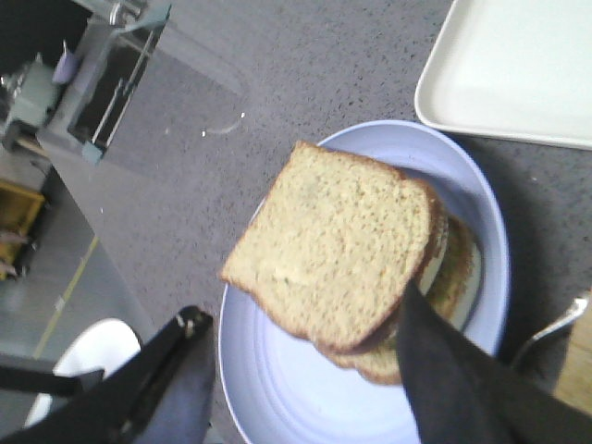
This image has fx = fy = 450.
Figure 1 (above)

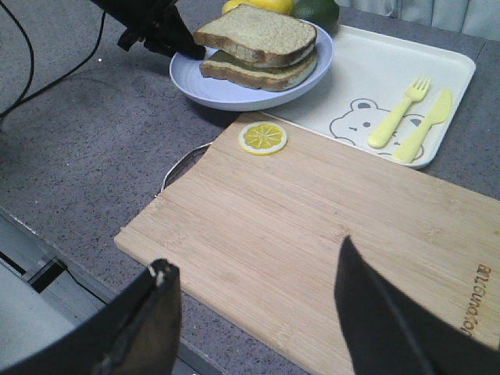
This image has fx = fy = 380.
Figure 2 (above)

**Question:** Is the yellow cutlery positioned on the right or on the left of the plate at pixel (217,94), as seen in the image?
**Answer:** right

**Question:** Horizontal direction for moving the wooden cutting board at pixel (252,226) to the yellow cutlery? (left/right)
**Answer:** right

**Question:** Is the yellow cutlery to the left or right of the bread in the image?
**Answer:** right

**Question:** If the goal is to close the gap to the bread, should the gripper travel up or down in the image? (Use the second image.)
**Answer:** up

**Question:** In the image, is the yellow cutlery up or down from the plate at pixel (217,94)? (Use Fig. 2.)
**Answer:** down

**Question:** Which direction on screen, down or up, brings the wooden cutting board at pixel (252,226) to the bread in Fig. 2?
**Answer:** up

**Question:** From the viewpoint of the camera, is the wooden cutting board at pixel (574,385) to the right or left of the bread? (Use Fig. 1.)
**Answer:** right

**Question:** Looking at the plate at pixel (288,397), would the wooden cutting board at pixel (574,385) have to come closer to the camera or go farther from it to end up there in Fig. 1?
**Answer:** farther

